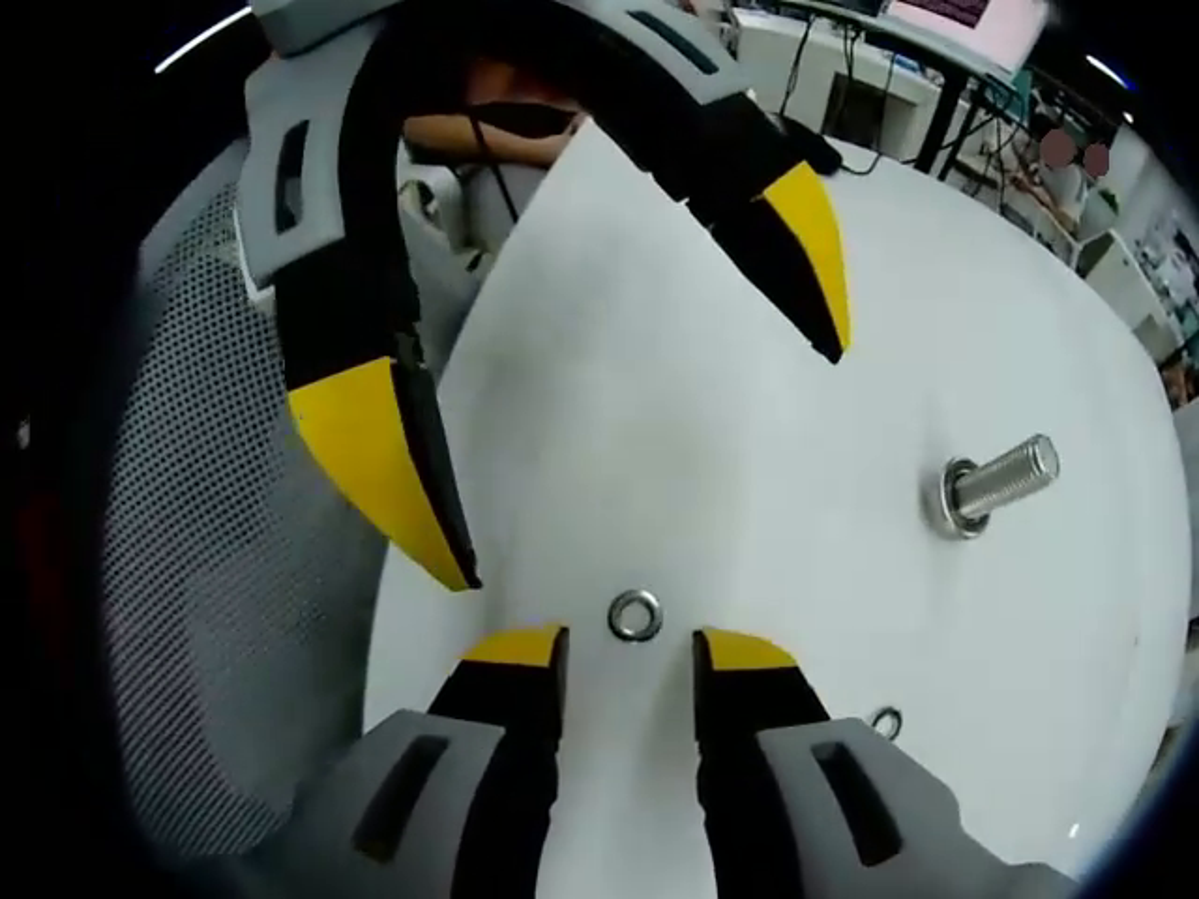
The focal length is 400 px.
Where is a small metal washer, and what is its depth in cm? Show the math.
Pixel: (634, 598)
Endpoints: (607, 616), (662, 616)
Size in the image = 662 - 607 = 55 px
Real size: about 1.9 cm
Depth = focal length * real size / size in the image = 400 * 1.9 / 55 = 13.8 cm
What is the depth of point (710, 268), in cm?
18.7
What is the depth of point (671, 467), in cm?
15.1
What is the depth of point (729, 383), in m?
0.16
